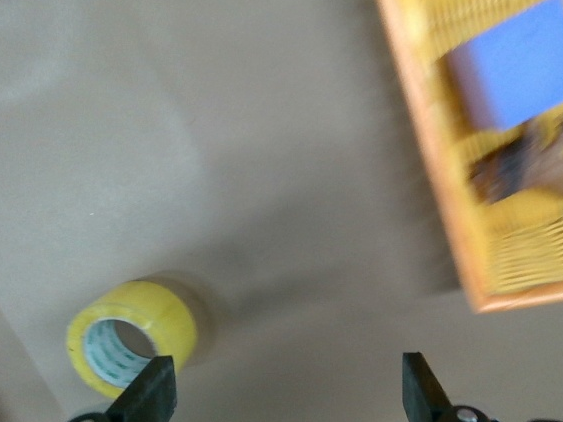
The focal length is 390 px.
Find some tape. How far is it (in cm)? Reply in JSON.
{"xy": [106, 364], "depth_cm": 37.8}
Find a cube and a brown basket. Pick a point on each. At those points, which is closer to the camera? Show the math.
Cube: at (526, 66), depth ≈ 24.1 cm
Brown basket: at (528, 249), depth ≈ 30.8 cm
Depths: 24.1 < 30.8
Closer to the camera: cube
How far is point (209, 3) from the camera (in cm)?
31.5
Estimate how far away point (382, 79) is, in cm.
31.0
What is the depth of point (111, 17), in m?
0.33
